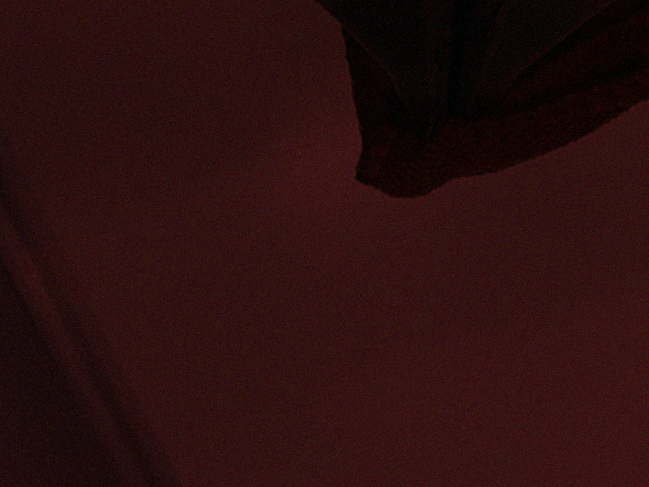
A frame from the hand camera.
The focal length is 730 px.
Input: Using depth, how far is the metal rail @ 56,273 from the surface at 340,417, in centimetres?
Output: ~17.5 cm.
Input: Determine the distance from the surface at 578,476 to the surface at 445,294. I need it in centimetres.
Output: ~13.6 cm.
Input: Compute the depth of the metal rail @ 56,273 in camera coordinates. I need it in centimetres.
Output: ~42.0 cm.
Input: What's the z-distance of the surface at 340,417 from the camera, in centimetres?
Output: ~41.9 cm.
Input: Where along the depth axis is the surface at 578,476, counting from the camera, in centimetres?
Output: ~41.4 cm.
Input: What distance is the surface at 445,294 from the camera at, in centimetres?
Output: ~39.9 cm.
